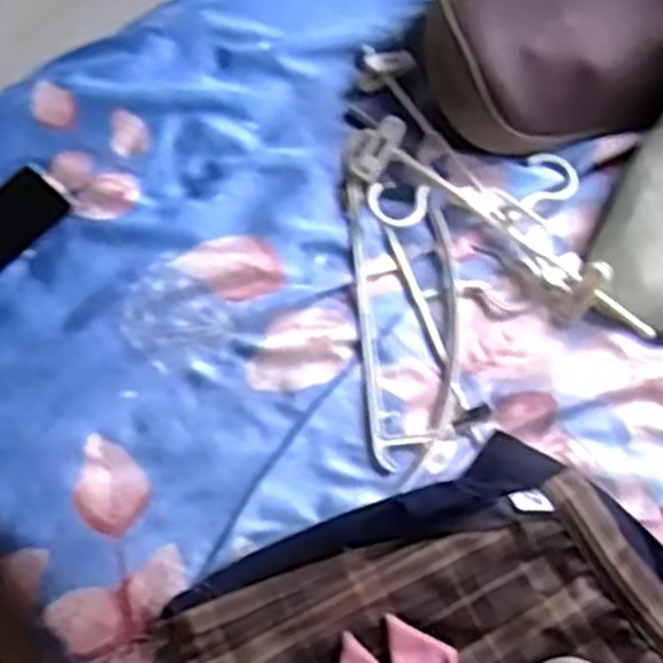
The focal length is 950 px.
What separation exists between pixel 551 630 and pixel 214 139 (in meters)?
0.543

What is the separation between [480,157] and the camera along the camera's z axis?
0.934 m

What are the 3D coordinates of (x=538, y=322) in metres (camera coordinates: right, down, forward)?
(0.195, -0.008, 0.890)

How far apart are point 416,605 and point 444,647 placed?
0.040m

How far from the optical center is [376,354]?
872 mm

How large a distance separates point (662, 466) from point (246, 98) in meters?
0.523

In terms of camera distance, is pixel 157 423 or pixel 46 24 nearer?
pixel 157 423

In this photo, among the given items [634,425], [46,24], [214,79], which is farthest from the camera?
[46,24]

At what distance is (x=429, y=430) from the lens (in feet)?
2.785

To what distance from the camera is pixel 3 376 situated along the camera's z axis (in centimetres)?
84.8

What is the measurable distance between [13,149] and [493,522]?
0.571 metres

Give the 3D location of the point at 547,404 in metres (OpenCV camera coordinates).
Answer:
(0.195, 0.065, 0.853)

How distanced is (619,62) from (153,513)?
59.1 centimetres

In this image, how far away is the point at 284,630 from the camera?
772mm

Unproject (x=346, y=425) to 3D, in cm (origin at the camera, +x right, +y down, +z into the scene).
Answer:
(1.4, 8.4, 84.8)

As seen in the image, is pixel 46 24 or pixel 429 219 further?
pixel 46 24

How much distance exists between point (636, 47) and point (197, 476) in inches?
22.15

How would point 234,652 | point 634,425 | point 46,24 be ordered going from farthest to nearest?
1. point 46,24
2. point 634,425
3. point 234,652

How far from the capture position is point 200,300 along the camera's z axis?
2.866ft

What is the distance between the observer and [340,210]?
2.999ft

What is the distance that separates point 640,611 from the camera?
764mm

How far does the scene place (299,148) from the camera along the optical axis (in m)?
0.927
